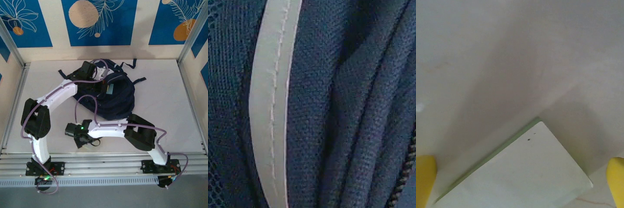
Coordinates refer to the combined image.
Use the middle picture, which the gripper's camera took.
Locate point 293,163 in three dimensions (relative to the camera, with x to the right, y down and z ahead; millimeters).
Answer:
(-4, 12, 79)

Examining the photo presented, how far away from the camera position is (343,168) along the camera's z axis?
74 mm

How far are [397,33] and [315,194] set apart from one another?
3.5cm

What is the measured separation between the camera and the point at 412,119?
7.9 cm

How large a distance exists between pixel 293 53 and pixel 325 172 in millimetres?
26

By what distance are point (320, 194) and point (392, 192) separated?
0.046 ft

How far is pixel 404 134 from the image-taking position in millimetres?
78

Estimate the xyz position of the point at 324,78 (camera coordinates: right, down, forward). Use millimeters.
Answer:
(3, -5, 83)

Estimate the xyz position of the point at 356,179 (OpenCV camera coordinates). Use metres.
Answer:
(0.008, 0.013, 0.071)

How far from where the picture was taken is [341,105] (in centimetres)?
8.0

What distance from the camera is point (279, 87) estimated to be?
0.279 feet

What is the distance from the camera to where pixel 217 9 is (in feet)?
0.427

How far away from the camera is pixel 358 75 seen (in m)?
0.079

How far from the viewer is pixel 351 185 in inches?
2.78

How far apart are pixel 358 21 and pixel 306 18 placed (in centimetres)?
1.1

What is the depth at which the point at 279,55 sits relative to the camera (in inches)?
3.42
